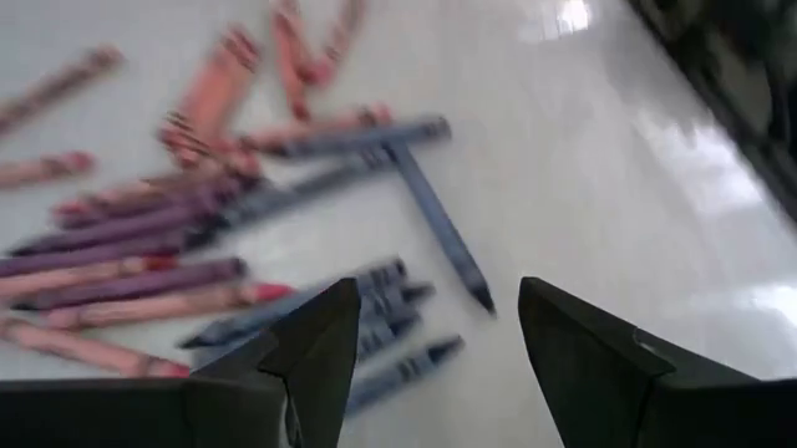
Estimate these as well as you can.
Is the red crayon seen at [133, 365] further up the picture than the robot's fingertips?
No.
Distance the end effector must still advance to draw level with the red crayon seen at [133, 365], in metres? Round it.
Only counting the approach direction, the red crayon seen at [133, 365] is forward of the fingertip plane by 0.02 metres.
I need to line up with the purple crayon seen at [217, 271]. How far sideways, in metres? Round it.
Laterally, the purple crayon seen at [217, 271] lies away from the gripper tips by 0.08 metres to the left.
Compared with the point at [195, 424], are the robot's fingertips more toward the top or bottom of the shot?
The robot's fingertips are nearer the top of the shot than the point at [195, 424].
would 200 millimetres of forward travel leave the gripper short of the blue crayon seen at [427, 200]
No.
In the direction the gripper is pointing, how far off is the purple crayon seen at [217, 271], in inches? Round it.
Projected onto the approach axis, the distance from the fingertips to the purple crayon seen at [217, 271] comes to 2 inches.
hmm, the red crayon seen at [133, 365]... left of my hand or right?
For alignment with the red crayon seen at [133, 365], the direction of travel is left.
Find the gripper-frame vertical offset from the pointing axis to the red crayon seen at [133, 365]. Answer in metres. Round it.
The TCP, moving up or down in the tool frame to center on the red crayon seen at [133, 365], needs to go 0.04 metres down.
